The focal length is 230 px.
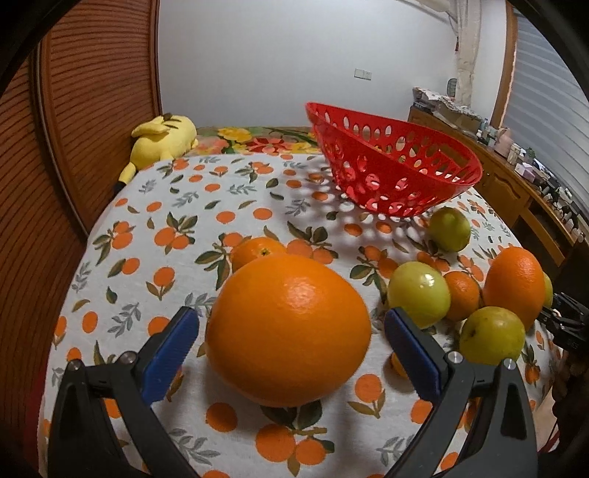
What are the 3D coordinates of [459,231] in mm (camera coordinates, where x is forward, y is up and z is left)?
(202, 14, -187)

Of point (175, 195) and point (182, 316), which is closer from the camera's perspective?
point (182, 316)

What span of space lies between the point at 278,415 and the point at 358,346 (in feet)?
0.241

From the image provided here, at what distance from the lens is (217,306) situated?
94 millimetres

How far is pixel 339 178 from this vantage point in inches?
10.22

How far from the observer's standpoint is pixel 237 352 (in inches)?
3.14

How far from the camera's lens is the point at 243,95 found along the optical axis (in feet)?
5.463

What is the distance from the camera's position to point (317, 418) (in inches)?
4.34

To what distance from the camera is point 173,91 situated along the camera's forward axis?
1.499 meters

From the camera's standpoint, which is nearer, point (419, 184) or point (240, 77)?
point (419, 184)

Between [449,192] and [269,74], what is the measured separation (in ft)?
6.602

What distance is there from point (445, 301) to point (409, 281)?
0.034m

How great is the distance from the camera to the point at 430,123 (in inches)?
60.52

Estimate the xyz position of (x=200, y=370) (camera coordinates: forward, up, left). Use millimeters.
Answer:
(125, -85, 62)

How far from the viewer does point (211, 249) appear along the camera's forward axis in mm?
202

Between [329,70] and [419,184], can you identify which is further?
[329,70]

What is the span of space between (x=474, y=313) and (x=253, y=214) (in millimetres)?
238

